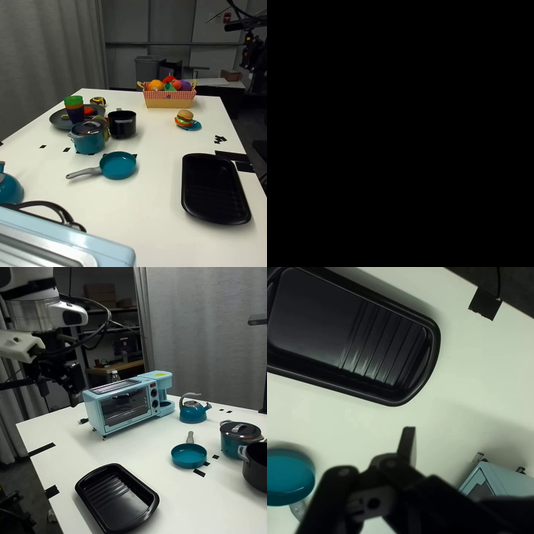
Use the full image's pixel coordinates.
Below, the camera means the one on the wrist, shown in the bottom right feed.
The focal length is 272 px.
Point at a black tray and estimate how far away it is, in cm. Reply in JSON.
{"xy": [345, 333], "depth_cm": 39.6}
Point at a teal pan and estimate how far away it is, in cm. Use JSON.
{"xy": [276, 480], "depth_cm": 47.8}
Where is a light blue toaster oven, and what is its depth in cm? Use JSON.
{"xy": [512, 480], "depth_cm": 58.0}
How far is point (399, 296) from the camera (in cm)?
39.1
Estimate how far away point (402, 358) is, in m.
0.439
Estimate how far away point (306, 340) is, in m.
0.386
